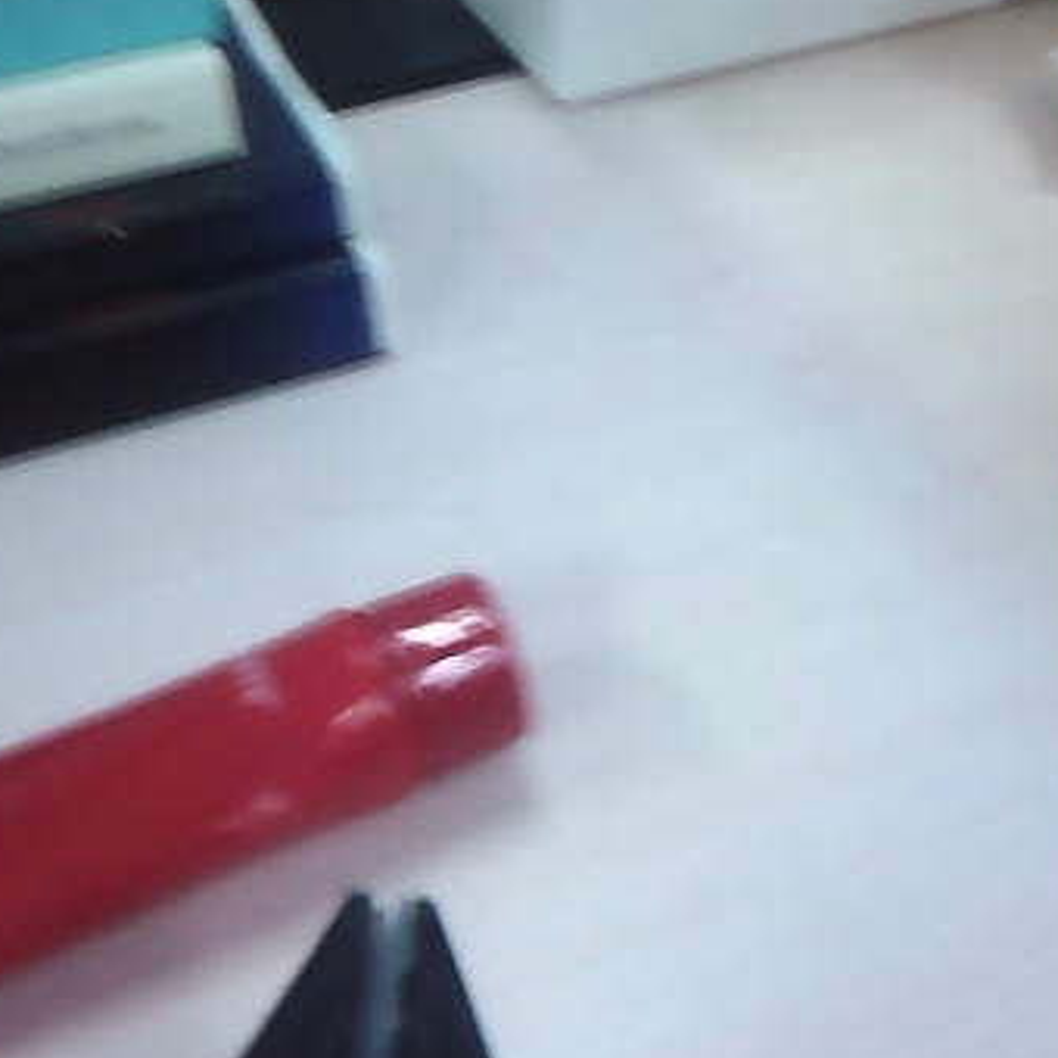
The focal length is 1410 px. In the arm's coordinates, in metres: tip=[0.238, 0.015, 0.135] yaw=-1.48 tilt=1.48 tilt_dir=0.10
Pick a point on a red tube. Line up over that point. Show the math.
Red tube: pixel (141, 798)
Spot straight below the gripper: below the image
Gap right in the image ~ -0.059 m
Gap up in the image ~ 0.089 m
Image right, in the arm's axes = (cos(yaw), sin(yaw)) = (cos(-1.48), sin(-1.48)) = (0.091, -0.996)
Image up, in the arm's axes = (-sin(yaw), cos(yaw)) = (0.996, 0.091)
Move = gap right * image right + gap up * image up = -0.059 * (0.091, -0.996) + 0.089 * (0.996, 0.091) = (0.083, 0.067) m
New position = tip + move = (0.238, 0.015) + (0.083, 0.067) = (0.321, 0.082) m
Length of the move = sqrt(0.083**2 + 0.067**2) = 0.107 m
Already lined up (within 0.02 m)? 0.107 >= 0.02, so no
